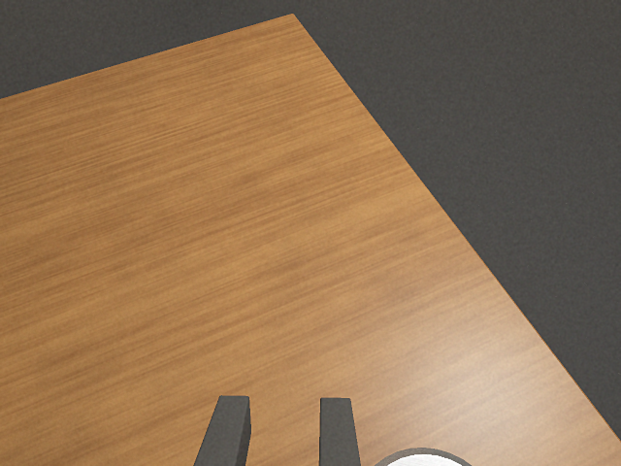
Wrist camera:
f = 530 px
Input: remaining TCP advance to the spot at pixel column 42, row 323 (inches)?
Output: 9 in or so.
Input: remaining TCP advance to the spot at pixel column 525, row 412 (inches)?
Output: 7 in or so.
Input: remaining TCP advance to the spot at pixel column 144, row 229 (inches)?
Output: 12 in or so.
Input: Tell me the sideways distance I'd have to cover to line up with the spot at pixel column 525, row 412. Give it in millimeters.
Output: 151 mm right or so.
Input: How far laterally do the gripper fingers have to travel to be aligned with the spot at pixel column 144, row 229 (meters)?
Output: From here, 0.15 m left.
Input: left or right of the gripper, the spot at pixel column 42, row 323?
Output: Hmm, left.
